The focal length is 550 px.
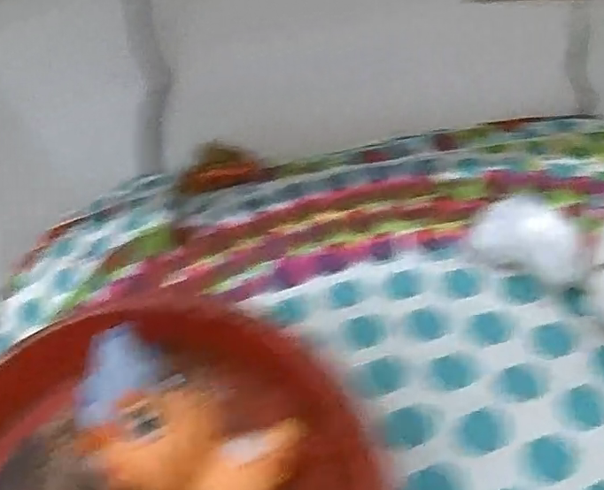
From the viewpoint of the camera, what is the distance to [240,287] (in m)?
0.356

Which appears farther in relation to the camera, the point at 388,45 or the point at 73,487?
the point at 388,45

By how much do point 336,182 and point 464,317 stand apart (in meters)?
0.179

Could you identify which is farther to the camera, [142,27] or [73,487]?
[142,27]

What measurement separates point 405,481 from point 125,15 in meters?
0.397

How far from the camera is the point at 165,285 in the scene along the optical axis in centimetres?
37.8

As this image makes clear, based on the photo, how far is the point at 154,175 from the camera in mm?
485

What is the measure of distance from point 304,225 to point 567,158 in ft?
0.680

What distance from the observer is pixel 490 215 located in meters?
0.303

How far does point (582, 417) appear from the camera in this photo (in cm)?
21.6

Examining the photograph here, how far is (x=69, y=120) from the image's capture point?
0.459 metres

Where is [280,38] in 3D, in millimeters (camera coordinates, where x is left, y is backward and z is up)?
(21, -414, 167)

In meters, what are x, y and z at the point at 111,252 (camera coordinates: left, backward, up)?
(0.146, -0.401, 0.000)

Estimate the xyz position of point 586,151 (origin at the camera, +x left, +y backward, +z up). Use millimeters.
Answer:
(-218, -386, 84)

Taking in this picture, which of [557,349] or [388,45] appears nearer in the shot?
[557,349]

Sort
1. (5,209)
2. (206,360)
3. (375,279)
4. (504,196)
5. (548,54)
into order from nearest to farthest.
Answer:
(206,360), (375,279), (504,196), (548,54), (5,209)

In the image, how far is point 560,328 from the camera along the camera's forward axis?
26.0 centimetres

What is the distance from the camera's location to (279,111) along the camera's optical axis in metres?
0.453

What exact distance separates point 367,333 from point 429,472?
0.093m

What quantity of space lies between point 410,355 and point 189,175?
27.8 centimetres

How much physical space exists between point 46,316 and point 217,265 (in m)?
0.141

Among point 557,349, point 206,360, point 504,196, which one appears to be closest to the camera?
point 557,349

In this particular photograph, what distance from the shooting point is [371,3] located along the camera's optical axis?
1.288 feet
